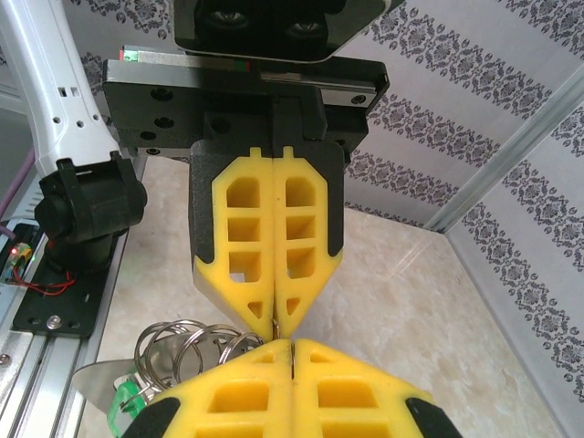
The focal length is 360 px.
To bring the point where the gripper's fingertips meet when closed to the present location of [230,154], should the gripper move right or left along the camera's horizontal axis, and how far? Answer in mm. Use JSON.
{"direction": "left", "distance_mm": 20}

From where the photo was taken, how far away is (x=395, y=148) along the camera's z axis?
0.771m

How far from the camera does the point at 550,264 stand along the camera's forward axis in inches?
27.40

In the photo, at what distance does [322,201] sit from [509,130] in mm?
818

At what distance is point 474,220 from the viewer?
875 mm

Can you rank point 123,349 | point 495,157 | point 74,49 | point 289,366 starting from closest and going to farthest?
1. point 289,366
2. point 74,49
3. point 123,349
4. point 495,157

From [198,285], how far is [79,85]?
0.307 meters

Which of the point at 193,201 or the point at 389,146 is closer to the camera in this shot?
the point at 193,201

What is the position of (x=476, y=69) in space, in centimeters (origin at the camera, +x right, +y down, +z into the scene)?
(34.5, -28.6, 66.4)

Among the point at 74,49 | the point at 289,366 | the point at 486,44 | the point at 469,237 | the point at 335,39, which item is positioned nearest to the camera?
the point at 289,366

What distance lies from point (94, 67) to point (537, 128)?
0.860 m

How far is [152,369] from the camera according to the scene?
11.7cm

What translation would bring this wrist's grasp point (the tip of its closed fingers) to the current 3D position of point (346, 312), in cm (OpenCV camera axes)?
(8.4, 10.4, 46.5)

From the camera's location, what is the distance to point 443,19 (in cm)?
59.1

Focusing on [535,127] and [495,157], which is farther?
[495,157]

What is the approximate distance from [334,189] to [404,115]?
659mm

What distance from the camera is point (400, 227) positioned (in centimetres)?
82.1

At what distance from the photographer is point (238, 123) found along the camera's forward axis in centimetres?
11.9

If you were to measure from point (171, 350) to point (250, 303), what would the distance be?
0.097ft

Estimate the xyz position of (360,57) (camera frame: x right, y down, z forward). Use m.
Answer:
(0.119, -0.287, 0.620)

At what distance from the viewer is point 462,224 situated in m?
0.905

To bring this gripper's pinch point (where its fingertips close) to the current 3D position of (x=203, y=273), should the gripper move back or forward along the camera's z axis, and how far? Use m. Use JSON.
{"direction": "forward", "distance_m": 0.019}

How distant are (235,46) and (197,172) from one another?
4.0 cm

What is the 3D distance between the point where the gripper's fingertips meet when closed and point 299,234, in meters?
0.049

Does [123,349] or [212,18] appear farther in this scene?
[123,349]

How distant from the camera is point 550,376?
651mm

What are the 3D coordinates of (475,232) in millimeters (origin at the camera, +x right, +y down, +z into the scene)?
(445, 23, 865)
